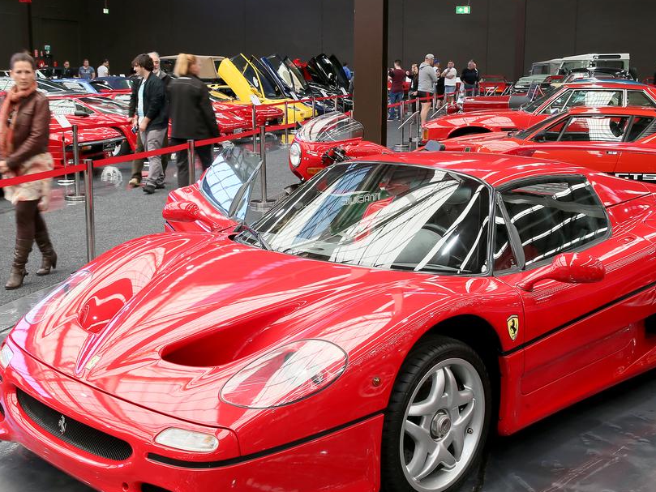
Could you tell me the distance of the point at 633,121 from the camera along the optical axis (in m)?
8.35

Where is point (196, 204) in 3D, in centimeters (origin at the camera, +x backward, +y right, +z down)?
(-417, -72, -23)

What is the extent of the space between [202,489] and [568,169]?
2460 mm

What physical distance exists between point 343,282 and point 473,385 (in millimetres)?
583

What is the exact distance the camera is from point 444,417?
256cm

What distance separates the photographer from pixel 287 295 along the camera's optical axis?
263cm

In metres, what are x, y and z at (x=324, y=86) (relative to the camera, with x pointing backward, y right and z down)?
(-20.49, -0.09, -4.35)

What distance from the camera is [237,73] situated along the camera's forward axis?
15.8 m

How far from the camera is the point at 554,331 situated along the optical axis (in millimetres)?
2910

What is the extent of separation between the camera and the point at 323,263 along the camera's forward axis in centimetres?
291

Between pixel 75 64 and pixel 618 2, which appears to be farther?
pixel 75 64

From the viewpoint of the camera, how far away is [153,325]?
2.59 meters

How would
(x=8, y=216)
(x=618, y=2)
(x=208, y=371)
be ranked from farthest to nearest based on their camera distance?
(x=618, y=2) > (x=8, y=216) > (x=208, y=371)

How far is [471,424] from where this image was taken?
8.83 ft

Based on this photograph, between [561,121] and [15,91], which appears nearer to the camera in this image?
[15,91]

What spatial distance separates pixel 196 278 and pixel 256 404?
0.83 m

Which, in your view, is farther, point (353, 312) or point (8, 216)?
point (8, 216)

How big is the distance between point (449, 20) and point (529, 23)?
11.7 ft

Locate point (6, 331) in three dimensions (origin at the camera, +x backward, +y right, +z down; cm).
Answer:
(-446, -188, 50)

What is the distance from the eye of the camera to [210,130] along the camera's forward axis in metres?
8.10

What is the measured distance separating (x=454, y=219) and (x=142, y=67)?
22.6ft

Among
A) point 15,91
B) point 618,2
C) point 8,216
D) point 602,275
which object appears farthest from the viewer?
point 618,2

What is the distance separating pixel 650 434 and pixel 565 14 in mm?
33172
